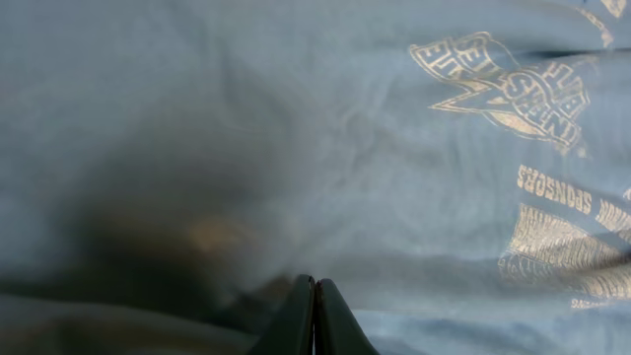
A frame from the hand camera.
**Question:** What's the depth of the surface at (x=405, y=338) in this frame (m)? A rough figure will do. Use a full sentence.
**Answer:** From the lens, the surface at (x=405, y=338) is about 0.13 m away.

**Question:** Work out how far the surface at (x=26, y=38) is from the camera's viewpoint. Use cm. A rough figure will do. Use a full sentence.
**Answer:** Along the camera's viewing axis, the surface at (x=26, y=38) is 10 cm out.

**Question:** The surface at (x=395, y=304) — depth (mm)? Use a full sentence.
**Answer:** Relative to the camera, the surface at (x=395, y=304) sits at a depth of 134 mm.

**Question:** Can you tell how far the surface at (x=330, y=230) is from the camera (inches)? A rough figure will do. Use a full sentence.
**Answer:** The surface at (x=330, y=230) sits 5 in from the camera.

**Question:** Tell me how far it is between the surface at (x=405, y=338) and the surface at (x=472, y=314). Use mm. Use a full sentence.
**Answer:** A straight line from the surface at (x=405, y=338) to the surface at (x=472, y=314) would be 37 mm long.

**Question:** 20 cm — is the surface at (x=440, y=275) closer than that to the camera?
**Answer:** yep

